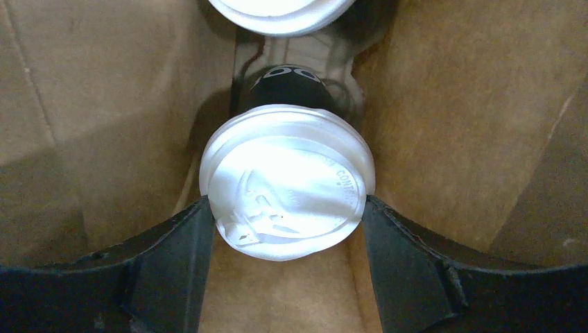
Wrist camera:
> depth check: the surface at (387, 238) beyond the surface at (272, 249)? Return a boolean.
False
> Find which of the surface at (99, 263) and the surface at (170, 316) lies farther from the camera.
The surface at (170, 316)
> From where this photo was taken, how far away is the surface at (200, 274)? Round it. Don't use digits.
Twelve centimetres
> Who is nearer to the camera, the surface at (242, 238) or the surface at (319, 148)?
The surface at (319, 148)
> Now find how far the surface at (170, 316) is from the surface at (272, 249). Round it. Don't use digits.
Seven centimetres
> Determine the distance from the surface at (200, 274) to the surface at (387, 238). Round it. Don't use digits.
Seven centimetres
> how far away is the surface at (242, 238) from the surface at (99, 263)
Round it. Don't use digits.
Nine centimetres
